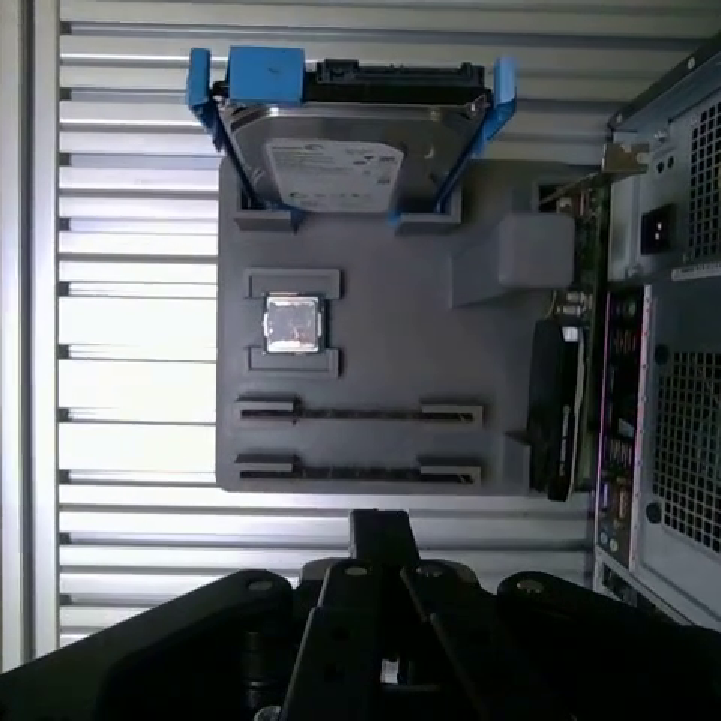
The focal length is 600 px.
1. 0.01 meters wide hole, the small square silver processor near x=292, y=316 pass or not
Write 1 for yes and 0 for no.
0
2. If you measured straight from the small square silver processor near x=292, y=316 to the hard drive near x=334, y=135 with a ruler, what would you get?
The real-world distance between the small square silver processor near x=292, y=316 and the hard drive near x=334, y=135 is approximately 0.132 meters.
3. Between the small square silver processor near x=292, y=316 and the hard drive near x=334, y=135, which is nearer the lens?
Of the hard drive near x=334, y=135 and the small square silver processor near x=292, y=316, the camera is closer to the hard drive.
